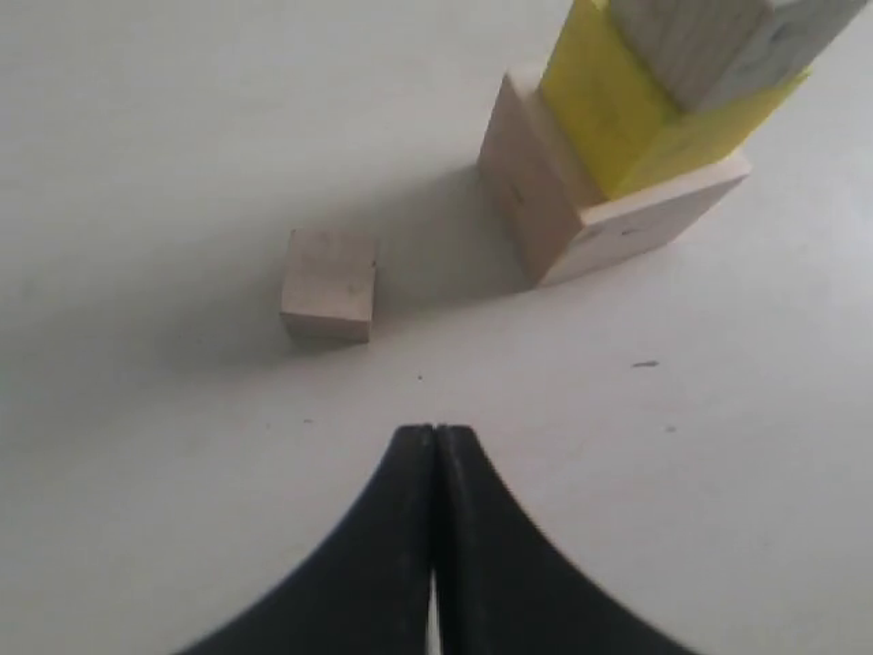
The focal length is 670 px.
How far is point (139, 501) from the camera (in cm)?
28.6
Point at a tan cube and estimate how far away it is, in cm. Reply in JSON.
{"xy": [570, 232], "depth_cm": 27.7}
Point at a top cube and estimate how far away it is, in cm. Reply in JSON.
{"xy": [714, 53], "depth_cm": 19.1}
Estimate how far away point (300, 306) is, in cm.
28.1
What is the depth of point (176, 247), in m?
0.326
